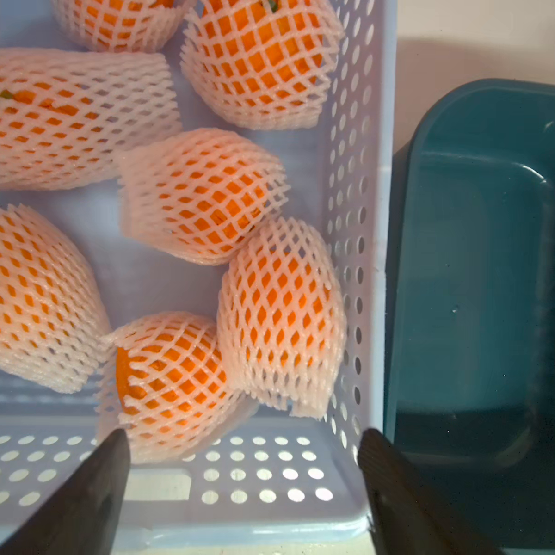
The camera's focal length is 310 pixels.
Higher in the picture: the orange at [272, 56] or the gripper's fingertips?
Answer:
In the picture, the orange at [272, 56] appears higher than the gripper's fingertips.
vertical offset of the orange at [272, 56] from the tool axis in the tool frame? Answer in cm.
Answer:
In gripper coordinates, the vertical correction needed to align with the orange at [272, 56] is 10.8 centimeters up.
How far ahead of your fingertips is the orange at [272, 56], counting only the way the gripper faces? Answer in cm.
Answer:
Looks like 12.2 centimeters.
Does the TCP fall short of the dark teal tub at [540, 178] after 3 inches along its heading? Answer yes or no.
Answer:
yes
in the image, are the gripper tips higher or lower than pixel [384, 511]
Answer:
In the image, the gripper tips appear higher than pixel [384, 511].
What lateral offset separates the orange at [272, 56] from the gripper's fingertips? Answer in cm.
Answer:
1.4 centimeters right, roughly.
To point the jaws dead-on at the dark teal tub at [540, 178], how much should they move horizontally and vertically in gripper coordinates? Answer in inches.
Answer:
The sideways and vertical offset from the gripper's axis to the dark teal tub at [540, 178] is 8.7 inches right and 1.7 inches up.
